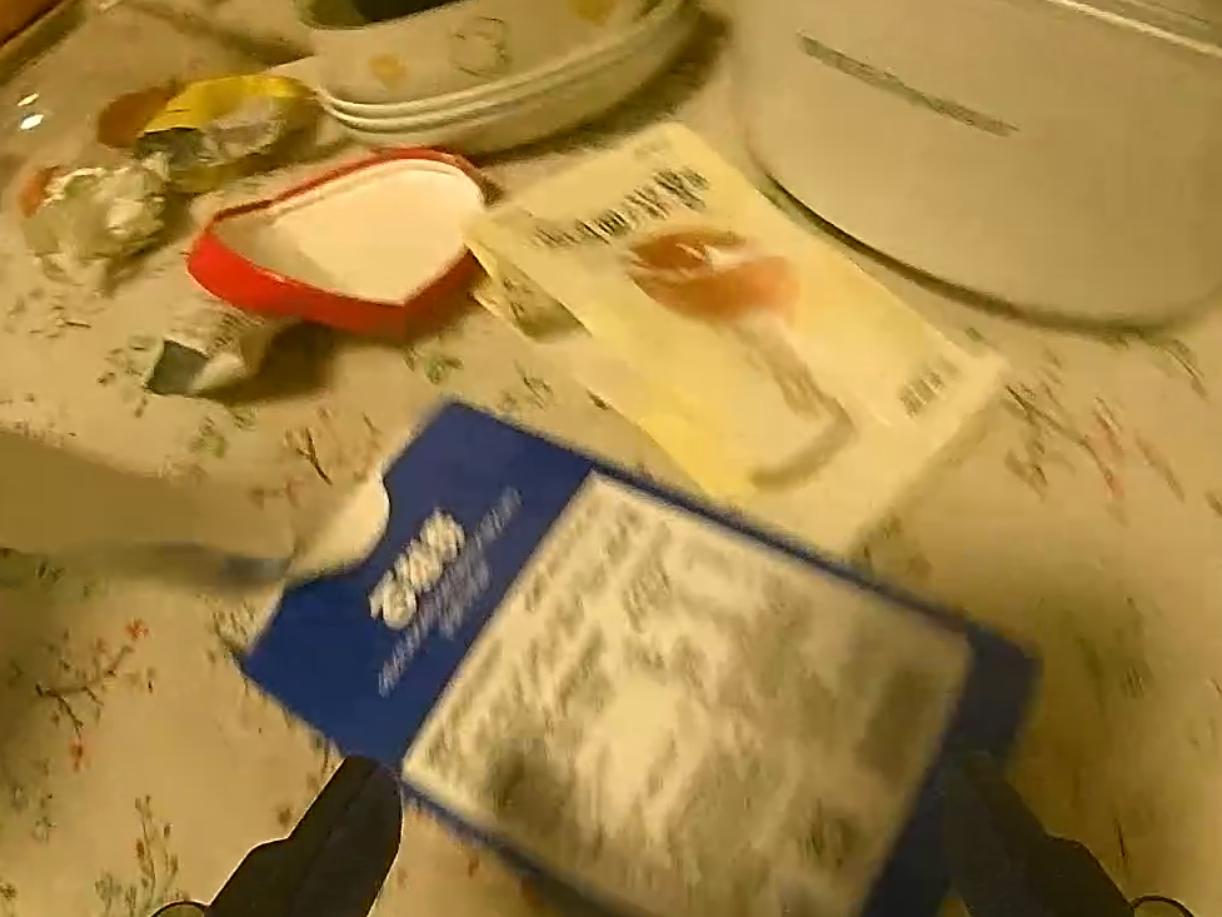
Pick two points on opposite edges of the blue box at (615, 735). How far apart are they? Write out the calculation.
Physical size ≈ 8.5 cm
Opposite edges: (544, 877), (727, 515)
Size in pixels = √((727 − 544)² + (877 − 515)²) = 406 px
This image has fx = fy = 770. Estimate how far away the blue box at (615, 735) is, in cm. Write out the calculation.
Depth = focal length × physical size / size in pixels = 770 × 8.5 / 406 = 16.1 cm
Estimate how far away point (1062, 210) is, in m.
0.175
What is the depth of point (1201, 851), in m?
0.148
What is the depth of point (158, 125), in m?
0.274
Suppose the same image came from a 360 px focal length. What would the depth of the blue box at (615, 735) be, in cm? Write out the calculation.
Depth = focal length × physical size / size in pixels = 360 × 8.5 / 406 = 7.5 cm
